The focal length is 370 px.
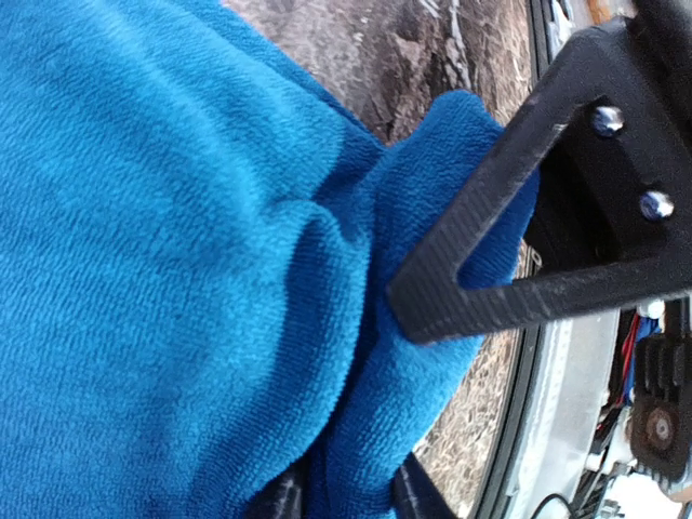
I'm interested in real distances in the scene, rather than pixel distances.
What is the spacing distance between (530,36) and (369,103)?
8.20 inches

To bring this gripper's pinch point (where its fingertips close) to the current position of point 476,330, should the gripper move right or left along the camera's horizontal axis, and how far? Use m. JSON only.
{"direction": "right", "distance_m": 0.027}

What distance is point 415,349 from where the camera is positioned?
0.077 meters

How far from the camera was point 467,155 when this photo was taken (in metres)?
0.076

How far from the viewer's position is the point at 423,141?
8.2 cm

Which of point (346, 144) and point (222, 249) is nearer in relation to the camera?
point (222, 249)

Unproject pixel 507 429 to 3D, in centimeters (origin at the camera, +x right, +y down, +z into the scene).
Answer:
(10.8, 10.7, 20.1)

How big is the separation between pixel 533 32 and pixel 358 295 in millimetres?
277

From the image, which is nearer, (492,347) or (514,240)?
(514,240)

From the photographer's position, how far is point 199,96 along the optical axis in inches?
2.55

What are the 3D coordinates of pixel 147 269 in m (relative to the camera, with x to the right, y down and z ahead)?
(-0.034, 0.002, 0.061)

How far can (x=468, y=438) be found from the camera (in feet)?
0.548

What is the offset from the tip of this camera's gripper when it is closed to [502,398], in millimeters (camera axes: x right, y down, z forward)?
(93, 26, 98)

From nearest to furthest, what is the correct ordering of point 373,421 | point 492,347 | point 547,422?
point 373,421, point 492,347, point 547,422

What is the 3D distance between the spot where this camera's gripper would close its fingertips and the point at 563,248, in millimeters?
96

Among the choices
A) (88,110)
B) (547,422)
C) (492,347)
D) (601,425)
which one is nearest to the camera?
(88,110)

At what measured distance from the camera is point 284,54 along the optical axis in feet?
0.278

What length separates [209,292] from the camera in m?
0.068

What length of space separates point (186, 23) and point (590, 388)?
1.738 ft

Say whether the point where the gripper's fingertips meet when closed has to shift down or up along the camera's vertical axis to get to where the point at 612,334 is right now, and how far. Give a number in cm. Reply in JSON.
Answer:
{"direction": "down", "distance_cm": 6.5}

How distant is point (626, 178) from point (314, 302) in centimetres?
7.6

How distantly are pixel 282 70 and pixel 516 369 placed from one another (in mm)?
203

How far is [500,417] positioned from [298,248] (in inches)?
7.09

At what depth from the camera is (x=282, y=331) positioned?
0.077 metres

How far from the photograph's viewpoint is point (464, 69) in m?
0.149

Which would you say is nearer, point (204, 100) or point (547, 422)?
point (204, 100)

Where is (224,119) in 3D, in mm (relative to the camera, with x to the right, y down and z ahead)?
(-22, -28, 68)
